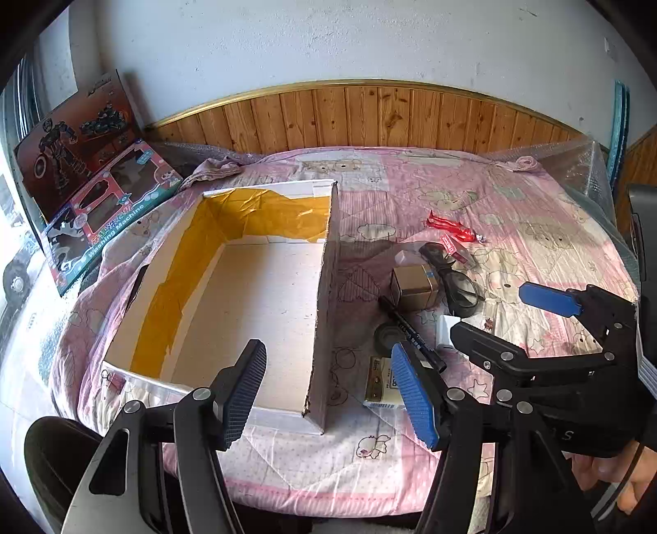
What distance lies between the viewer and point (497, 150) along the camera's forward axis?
61.7 cm

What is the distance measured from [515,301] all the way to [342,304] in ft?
0.907

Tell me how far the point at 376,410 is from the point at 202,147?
2.827 ft

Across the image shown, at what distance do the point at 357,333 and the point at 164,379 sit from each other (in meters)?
0.273

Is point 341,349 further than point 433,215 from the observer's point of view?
No

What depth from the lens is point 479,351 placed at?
0.112 metres

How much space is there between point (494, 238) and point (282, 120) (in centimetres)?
64.2

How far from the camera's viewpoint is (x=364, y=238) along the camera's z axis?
43.7 centimetres

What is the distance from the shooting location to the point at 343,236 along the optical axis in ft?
1.455

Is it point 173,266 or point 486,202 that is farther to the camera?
point 486,202

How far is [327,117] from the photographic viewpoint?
0.624 meters

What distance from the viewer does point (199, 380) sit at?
284 mm

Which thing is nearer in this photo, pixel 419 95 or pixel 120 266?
pixel 120 266

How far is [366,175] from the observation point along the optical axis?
59.3 centimetres

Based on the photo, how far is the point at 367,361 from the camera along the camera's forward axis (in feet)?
0.952

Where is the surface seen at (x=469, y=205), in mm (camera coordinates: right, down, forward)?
(317, -165, 488)

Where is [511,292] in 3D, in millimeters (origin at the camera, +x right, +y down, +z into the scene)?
(294, 23, 329)
